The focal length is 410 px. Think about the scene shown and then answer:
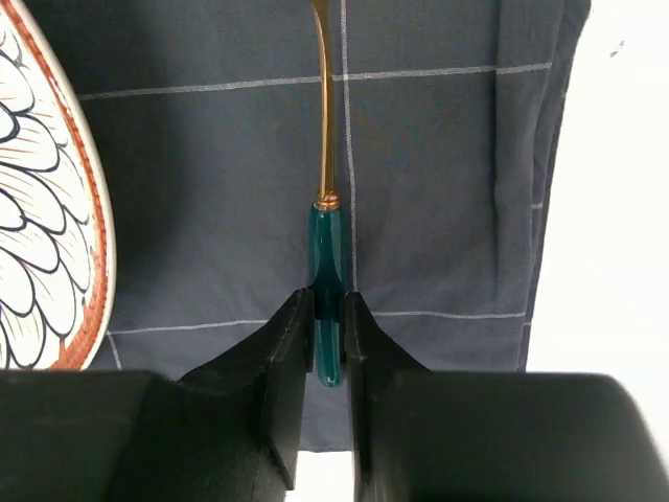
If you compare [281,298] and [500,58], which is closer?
[500,58]

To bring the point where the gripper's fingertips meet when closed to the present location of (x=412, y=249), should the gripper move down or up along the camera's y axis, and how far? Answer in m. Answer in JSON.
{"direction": "up", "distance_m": 0.019}

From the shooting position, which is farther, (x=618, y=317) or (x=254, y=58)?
(x=618, y=317)

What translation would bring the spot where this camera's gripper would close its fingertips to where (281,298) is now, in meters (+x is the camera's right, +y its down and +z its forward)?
(-0.017, 0.000, 0.004)

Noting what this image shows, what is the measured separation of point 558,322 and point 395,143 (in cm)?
10.3

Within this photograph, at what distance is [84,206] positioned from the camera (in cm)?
11.9

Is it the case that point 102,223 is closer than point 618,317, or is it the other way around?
point 102,223

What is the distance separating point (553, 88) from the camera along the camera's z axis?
0.384 feet

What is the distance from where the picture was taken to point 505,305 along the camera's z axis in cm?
15.3

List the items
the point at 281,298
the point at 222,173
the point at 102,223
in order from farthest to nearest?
the point at 281,298 > the point at 222,173 > the point at 102,223

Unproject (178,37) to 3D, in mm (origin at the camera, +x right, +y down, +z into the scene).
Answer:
(-46, -58, 112)

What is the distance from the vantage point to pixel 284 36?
112 millimetres

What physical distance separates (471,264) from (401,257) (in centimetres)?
2.5

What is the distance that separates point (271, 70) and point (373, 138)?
3.5 cm

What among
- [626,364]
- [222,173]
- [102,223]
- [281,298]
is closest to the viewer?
[102,223]

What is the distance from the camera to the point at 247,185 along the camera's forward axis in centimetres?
13.2

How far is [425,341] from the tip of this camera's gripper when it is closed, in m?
0.04

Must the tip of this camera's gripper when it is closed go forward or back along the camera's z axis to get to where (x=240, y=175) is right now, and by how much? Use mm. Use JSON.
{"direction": "back", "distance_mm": 18}

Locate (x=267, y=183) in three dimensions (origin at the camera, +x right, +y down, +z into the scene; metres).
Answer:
(-0.025, -0.021, 0.132)

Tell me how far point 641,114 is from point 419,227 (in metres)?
0.08

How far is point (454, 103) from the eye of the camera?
119mm

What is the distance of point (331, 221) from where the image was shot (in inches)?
5.21

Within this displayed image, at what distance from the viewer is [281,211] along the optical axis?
0.14m

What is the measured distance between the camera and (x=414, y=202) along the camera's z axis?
0.13m

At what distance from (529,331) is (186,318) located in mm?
135

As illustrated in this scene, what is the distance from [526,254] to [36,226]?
166mm

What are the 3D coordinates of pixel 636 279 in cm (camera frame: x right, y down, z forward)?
(11.2, 1.2, 15.5)
